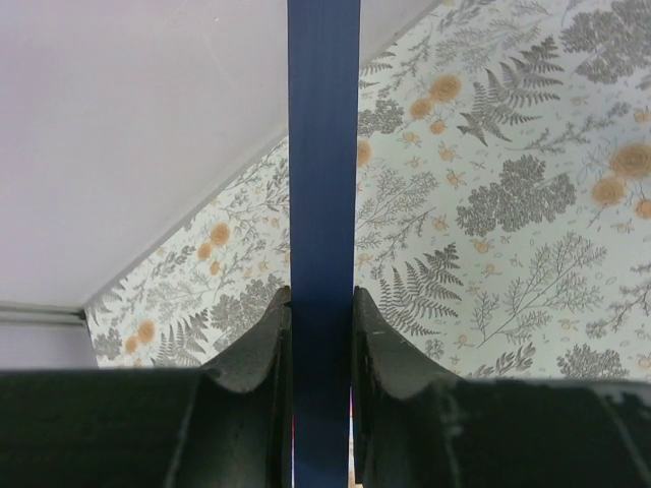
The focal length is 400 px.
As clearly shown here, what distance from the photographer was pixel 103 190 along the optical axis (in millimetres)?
589

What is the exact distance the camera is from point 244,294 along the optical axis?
0.607 m

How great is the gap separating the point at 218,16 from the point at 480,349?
49.4 cm

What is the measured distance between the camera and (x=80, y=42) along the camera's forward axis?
0.426m

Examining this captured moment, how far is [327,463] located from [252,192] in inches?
21.69

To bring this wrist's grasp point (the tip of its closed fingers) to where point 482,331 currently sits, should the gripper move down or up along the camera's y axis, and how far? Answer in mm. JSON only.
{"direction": "down", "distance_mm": 79}

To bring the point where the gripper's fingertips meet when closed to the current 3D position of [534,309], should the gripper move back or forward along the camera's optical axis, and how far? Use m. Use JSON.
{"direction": "forward", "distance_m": 0.285}

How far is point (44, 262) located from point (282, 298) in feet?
2.274

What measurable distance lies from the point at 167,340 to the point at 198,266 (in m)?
0.131

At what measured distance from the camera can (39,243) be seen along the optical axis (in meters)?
0.613

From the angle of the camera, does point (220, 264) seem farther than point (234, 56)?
Yes

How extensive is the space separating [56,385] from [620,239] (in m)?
0.501

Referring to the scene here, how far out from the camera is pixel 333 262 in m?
0.117

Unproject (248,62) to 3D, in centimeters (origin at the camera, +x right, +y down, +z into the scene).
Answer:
(-11.2, -24.7, 53.5)

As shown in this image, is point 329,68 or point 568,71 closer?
point 329,68

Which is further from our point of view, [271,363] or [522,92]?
[522,92]

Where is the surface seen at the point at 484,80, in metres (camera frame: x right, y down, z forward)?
(0.200, -0.215, 0.516)

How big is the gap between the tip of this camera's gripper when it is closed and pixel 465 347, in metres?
0.358

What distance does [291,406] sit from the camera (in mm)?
121

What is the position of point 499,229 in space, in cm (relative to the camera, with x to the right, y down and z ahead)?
(19.8, -1.9, 46.8)

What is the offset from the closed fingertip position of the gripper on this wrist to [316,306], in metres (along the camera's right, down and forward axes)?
(-0.002, -0.001, -0.029)

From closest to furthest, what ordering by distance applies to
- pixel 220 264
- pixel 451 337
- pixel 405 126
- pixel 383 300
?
pixel 451 337, pixel 383 300, pixel 405 126, pixel 220 264

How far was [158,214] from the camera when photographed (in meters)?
0.678

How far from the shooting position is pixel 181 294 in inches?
26.12

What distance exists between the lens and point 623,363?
0.390 metres

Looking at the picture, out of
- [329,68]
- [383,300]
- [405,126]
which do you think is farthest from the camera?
[405,126]

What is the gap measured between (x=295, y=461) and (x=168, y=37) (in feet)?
1.614
